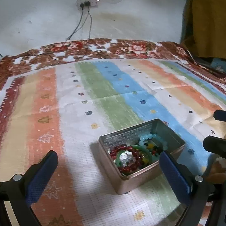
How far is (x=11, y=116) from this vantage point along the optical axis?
1.058 ft

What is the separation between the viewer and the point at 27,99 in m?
0.40

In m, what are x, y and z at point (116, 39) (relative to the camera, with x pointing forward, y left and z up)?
(1.056, -0.039, 0.707)

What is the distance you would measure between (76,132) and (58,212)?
0.19 m

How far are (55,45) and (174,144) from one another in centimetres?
112.3

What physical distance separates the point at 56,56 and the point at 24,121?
65.2 centimetres

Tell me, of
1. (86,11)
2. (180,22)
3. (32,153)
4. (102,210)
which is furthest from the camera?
(180,22)

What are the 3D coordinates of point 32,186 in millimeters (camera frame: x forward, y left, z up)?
(57, 50, -46)

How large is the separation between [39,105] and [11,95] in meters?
0.21

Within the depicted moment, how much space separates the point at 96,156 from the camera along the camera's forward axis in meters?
0.25

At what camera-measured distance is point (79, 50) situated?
886 millimetres

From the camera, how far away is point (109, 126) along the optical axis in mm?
328

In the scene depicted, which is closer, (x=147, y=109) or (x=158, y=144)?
(x=158, y=144)

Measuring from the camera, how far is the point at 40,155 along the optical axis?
0.23 m

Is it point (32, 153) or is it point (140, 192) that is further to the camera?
point (32, 153)

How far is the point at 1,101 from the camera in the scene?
1.257ft

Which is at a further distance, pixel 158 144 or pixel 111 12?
pixel 111 12

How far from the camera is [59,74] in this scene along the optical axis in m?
0.57

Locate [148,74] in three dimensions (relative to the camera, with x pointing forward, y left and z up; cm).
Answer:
(63.6, -18.9, 20.7)

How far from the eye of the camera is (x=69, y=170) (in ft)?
0.71

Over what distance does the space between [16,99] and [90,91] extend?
312mm

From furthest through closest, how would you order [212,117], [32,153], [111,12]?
[111,12]
[212,117]
[32,153]

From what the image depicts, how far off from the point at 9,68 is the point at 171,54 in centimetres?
143.4
